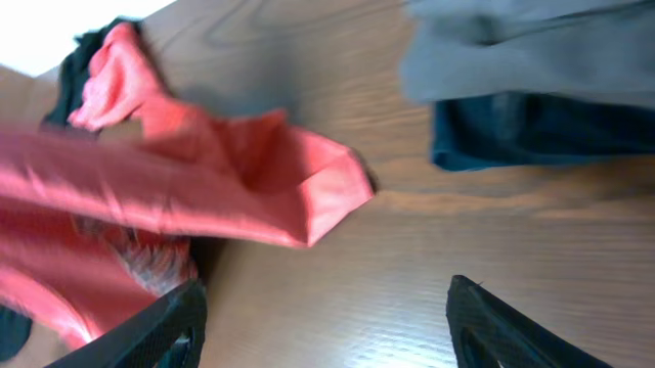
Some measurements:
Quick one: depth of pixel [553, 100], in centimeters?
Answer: 16.8 centimeters
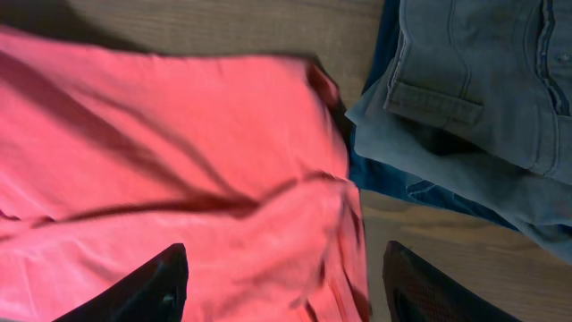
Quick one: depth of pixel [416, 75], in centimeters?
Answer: 16.2 centimeters
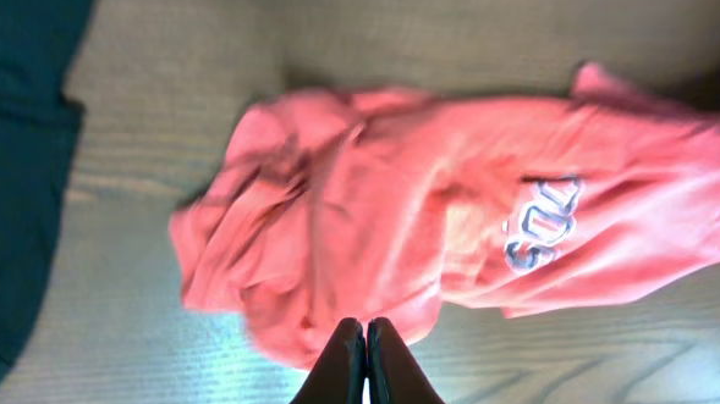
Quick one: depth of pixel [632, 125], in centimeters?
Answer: 33.3 centimeters
